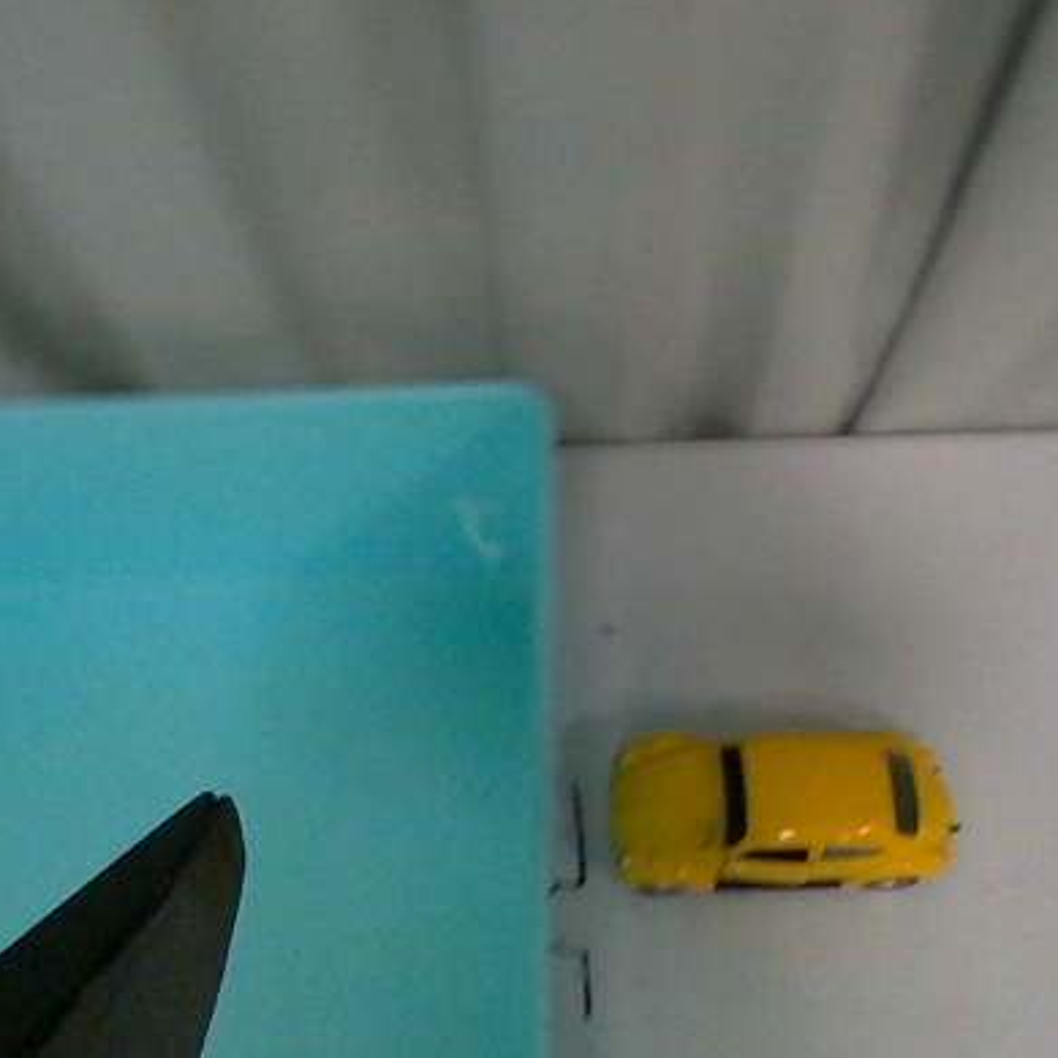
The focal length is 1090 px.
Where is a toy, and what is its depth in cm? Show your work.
Pixel: (784, 811)
Edge pixels: (610, 811), (953, 811)
Span in the image = 953 - 610 = 343 px
Physical span ~ 10.2 cm
Distance = focal length * physical span / span in the image = 1090 * 10.2 / 343 = 32.4 cm
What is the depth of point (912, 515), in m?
0.404
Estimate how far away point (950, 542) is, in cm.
39.8
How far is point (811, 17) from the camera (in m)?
0.245
